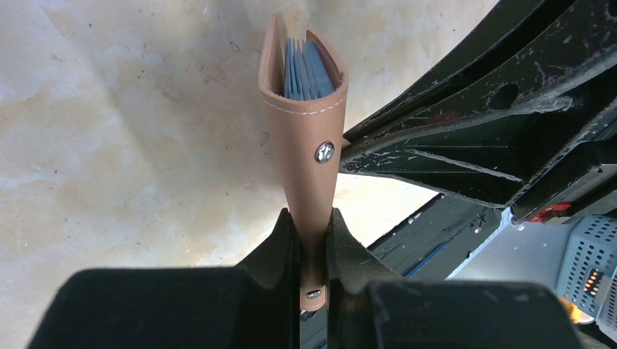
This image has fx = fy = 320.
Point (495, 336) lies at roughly 2.9 cm from the camera.
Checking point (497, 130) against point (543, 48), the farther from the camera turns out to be point (497, 130).
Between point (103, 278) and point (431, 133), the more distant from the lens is point (431, 133).
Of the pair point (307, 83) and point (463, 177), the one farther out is point (463, 177).
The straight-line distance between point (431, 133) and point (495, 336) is 9.6 cm.
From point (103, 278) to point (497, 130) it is 13.0 cm.
